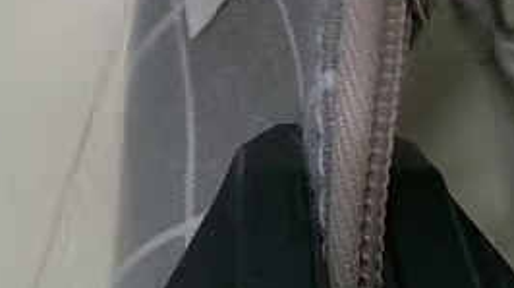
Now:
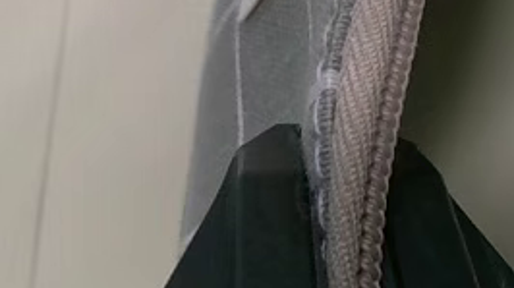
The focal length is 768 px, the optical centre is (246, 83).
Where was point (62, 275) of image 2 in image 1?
[98, 183]
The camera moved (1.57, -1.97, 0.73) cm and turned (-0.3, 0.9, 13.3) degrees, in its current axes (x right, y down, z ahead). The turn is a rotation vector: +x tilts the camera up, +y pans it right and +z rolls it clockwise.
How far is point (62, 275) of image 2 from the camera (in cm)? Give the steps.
Match in image 1: (98, 183)
Lens distortion: small
Corrected for the turn = (98, 183) rotated by (0.3, -0.9, -13.3) degrees = (112, 212)
Disparity in y = 212 - 275 = -63 px
Pixels from centre = 212 - 83 = 129 px
Depth = (focal length * move down - pixels from centre * move ahead) / disparity = (768 * (-1.97) - 129 * 0.73) / (-63) = (-1512.96 - 94.17) / (-63) = -1607.13 / (-63) = 25.5 cm
